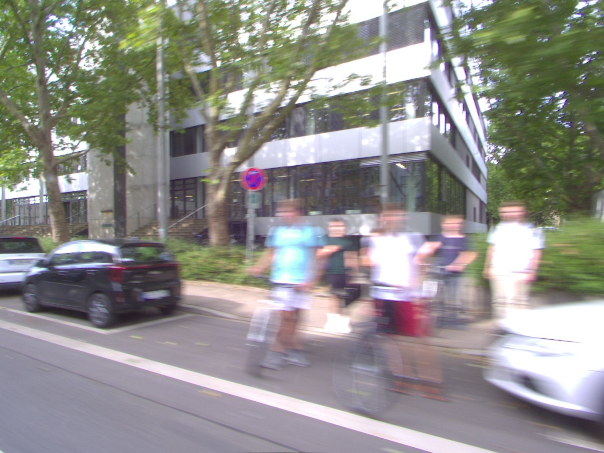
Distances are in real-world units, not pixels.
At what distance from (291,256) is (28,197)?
159 ft

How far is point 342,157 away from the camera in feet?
72.3

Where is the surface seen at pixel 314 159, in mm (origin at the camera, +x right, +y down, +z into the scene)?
(734, -3964, 22939)

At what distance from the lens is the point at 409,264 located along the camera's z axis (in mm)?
3858

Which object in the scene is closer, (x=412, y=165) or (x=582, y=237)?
(x=582, y=237)

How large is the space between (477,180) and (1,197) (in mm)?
59465

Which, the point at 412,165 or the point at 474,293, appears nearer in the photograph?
the point at 474,293

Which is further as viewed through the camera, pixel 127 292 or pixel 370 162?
pixel 370 162

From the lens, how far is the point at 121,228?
21892 millimetres

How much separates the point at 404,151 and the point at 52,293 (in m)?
17.8

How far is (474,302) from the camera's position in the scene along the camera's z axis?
6.99 meters

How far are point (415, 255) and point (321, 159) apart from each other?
19334 millimetres

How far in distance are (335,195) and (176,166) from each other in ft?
41.9

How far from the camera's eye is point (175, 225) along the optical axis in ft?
72.6

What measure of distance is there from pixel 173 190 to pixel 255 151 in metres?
20.4

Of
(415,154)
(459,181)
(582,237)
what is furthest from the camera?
(459,181)

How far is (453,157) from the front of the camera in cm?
2731

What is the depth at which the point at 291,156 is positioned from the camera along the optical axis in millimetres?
23746

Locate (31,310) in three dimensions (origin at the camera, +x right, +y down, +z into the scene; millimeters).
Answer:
(-5473, 1640, 7170)

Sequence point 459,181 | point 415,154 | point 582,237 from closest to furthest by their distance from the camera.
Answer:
1. point 582,237
2. point 415,154
3. point 459,181

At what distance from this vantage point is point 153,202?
24447mm

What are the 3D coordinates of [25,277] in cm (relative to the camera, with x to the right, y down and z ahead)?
(-565, 100, 723)

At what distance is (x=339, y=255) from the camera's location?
6.16 meters
